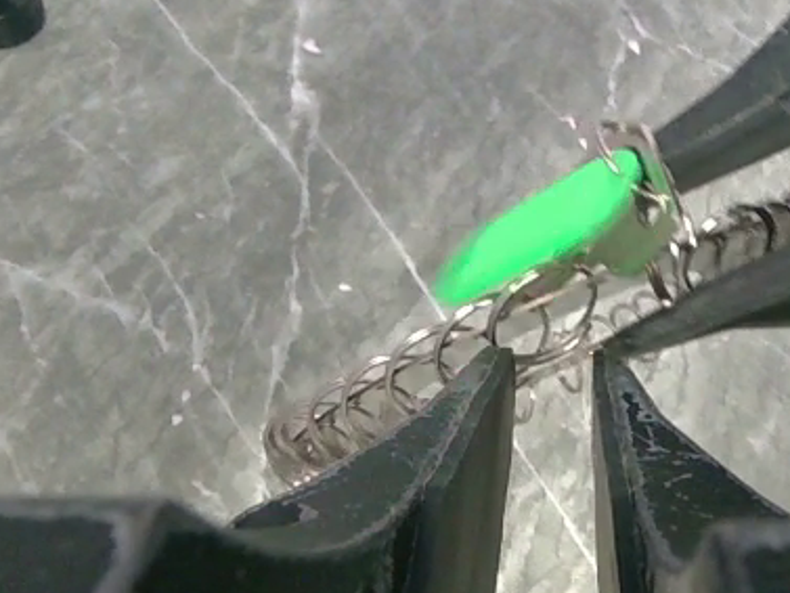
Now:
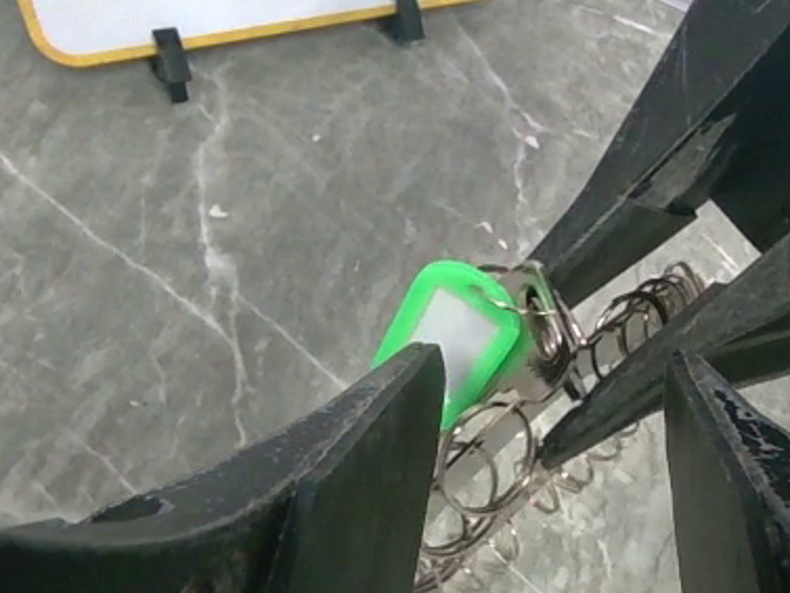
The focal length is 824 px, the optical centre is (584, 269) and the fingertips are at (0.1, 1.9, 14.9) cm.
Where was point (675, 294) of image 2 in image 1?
[789, 218]
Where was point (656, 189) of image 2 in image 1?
out of view
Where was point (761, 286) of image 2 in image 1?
out of view
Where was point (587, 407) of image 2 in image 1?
[675, 311]
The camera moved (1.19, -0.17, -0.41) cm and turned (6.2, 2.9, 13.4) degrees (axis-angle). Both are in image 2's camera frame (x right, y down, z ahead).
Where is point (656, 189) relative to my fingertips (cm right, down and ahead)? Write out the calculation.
In image 1: out of view, so can't triangulate
Depth ~ 16.3 cm
Right of the camera = (x - centre x) * depth / focal length = (656 - 584) * 16.3 / 824 = 1.4 cm
Down from the camera = (y - centre y) * depth / focal length = (189 - 269) * 16.3 / 824 = -1.6 cm
From the fingertips = (right, down, depth) - fingertips = (1.4, -1.6, 16.3) - (0.1, 1.9, 14.9) = (1.3, -3.5, 1.4) cm
Would the fingertips close on that exact spot? no
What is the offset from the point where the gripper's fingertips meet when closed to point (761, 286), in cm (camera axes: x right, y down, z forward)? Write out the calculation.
In image 1: out of view, so can't triangulate
Depth ~ 14.7 cm
Right of the camera = (x - centre x) * depth / focal length = (761 - 584) * 14.7 / 824 = 3.2 cm
Down from the camera = (y - centre y) * depth / focal length = (286 - 269) * 14.7 / 824 = 0.3 cm
From the fingertips = (right, down, depth) - fingertips = (3.2, 0.3, 14.7) - (0.1, 1.9, 14.9) = (3.1, -1.6, -0.2) cm
Would the fingertips close on that exact spot? maybe
